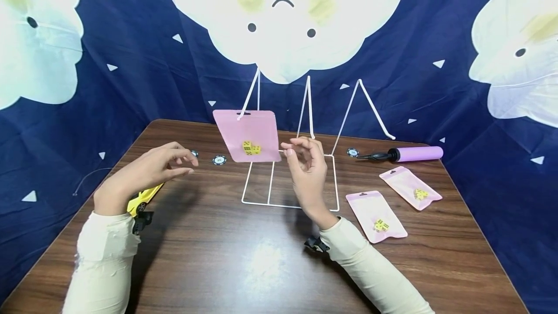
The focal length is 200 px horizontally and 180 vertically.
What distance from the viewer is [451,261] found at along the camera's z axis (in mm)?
477

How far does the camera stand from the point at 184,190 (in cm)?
55.0

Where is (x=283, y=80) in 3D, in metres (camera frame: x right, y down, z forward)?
(-0.007, -0.228, 0.556)

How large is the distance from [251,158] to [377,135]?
503mm

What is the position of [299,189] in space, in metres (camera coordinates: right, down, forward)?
(0.022, 0.063, 0.356)

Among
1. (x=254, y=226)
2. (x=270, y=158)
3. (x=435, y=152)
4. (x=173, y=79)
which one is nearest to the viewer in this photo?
(x=270, y=158)

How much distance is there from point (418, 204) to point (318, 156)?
394 millimetres

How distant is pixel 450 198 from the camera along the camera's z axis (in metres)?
0.595

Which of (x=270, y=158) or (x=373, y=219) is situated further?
(x=373, y=219)

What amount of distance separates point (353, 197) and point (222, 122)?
16.36 inches

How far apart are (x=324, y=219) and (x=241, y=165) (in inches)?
13.26

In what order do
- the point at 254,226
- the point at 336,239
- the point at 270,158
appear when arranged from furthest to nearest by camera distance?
the point at 254,226
the point at 270,158
the point at 336,239

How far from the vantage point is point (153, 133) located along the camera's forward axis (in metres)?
0.669

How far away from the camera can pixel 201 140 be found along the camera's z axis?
66.2 cm

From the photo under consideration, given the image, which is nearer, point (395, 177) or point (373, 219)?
point (373, 219)

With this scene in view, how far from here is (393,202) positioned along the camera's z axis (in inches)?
22.41

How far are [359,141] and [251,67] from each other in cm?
44.4

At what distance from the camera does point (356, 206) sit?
1.803 ft

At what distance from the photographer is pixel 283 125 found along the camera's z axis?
0.709 m

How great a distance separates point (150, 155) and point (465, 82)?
78.0 cm

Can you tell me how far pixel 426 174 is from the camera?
65.6cm

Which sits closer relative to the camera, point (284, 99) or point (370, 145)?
point (284, 99)

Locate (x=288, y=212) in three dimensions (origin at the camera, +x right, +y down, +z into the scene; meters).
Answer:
(0.006, 0.161, 0.527)
